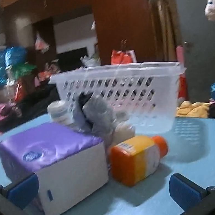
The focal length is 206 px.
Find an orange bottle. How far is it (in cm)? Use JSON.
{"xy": [137, 159], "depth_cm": 23.6}
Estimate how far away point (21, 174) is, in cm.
20.4
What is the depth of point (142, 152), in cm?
24.0
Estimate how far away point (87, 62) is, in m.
2.89
